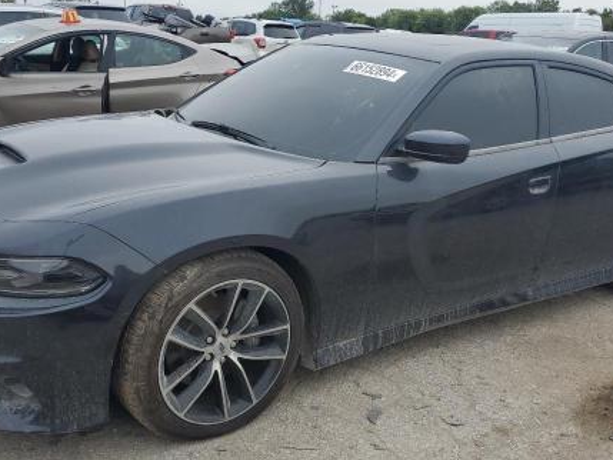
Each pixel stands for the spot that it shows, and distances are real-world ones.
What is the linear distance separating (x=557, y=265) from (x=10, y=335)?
2.83 metres

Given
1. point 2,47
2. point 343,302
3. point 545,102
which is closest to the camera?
point 343,302

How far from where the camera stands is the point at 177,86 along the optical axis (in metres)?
7.84

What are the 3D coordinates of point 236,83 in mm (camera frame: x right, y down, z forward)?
(-377, -789, 4269)

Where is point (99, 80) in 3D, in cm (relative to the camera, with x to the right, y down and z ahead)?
(-194, -140, 742)

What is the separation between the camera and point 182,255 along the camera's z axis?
2792mm

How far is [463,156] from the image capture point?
11.0 feet

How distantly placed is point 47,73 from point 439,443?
5534 mm

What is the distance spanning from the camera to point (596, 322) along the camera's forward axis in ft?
15.0

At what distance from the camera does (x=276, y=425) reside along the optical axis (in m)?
3.23

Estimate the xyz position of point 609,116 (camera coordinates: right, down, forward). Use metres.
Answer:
(1.71, -0.64, 4.46)

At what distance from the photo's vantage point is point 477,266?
3.75 metres

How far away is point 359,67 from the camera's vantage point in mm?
3881

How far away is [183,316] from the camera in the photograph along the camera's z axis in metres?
2.87

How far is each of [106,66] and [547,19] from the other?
14311mm

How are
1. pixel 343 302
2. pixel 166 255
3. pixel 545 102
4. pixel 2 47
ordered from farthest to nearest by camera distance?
pixel 2 47
pixel 545 102
pixel 343 302
pixel 166 255

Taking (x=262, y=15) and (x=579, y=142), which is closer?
(x=579, y=142)

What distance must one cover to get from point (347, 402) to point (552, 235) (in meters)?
1.44

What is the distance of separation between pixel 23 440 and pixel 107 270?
0.84 meters

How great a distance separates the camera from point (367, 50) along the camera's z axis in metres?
4.03

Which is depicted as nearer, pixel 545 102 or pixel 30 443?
pixel 30 443

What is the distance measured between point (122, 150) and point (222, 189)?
22.9 inches

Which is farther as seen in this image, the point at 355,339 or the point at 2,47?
the point at 2,47
